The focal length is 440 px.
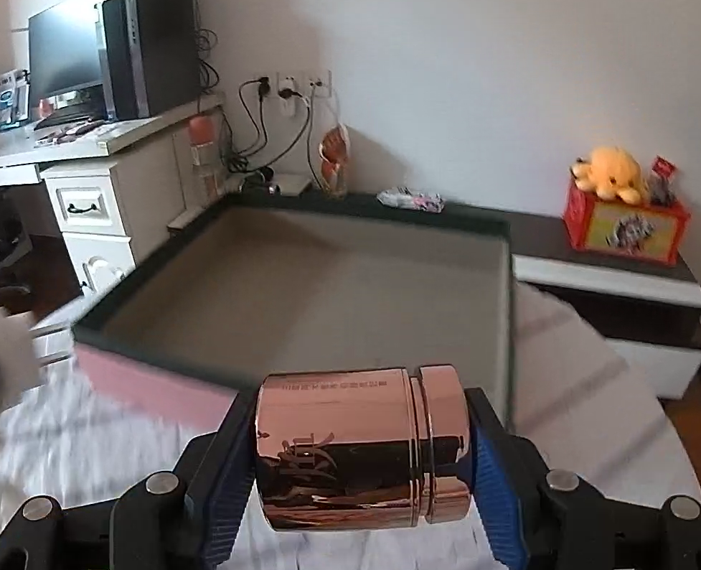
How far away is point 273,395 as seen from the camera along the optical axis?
0.354ft

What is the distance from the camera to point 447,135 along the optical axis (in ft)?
3.959

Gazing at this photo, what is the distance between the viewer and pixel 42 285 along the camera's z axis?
1.683 metres

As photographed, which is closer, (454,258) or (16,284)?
(454,258)

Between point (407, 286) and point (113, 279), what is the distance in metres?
1.032

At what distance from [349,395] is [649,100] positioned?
1319mm

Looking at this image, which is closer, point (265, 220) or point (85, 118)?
point (265, 220)

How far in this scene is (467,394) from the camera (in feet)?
0.362

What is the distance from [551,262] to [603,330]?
21.5 centimetres

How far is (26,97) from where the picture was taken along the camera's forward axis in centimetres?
146.6

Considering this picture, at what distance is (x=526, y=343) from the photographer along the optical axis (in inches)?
12.35

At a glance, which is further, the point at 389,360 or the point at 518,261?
the point at 518,261

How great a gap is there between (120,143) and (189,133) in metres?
0.217

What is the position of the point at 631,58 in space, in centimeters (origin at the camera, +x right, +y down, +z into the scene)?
(76.8, -62.6, 92.0)

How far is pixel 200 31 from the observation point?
3.960ft

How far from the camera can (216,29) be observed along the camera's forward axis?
3.919ft

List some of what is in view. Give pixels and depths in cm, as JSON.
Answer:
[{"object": "tray", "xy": [295, 356], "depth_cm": 31.1}]

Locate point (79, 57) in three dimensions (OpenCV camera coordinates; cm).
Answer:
(-95.1, -79.4, 118.6)
